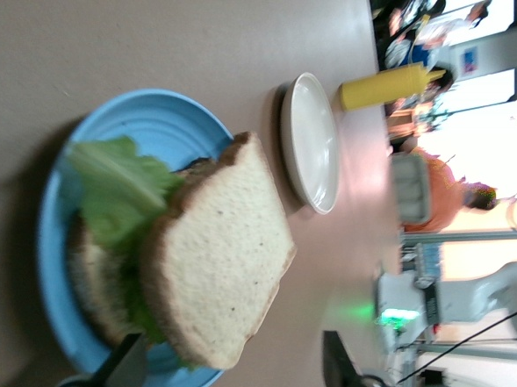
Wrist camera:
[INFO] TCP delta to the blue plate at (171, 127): left 53 millimeters / up 118 millimeters / forward 95 millimeters
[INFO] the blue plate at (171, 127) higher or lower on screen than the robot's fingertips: higher
